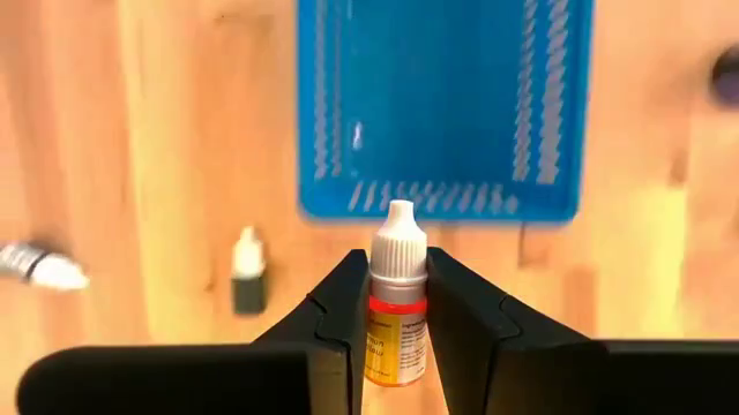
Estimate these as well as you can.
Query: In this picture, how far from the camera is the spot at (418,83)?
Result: about 201 mm
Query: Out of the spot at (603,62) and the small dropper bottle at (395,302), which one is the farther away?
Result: the spot at (603,62)
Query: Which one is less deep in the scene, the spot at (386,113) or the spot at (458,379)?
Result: the spot at (458,379)
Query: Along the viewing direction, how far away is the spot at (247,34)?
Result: about 205 mm
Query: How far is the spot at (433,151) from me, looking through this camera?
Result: about 205 mm
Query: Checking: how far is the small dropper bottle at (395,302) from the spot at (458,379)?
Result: about 24 mm
